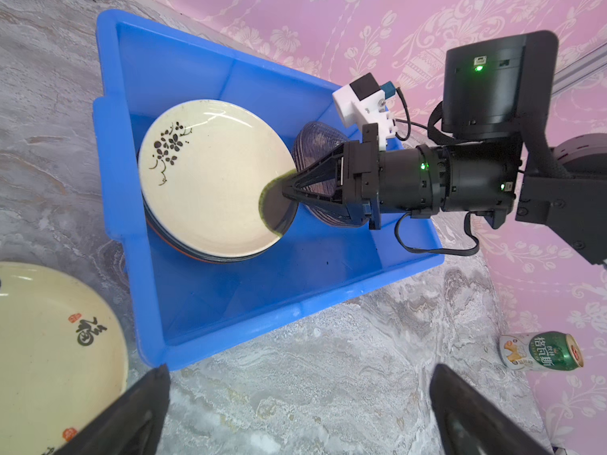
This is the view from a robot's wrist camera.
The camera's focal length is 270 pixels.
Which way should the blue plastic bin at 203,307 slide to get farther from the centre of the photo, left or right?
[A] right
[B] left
[B]
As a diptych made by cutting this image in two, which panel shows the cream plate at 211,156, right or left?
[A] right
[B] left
[B]
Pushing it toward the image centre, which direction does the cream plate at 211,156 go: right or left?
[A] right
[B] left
[A]
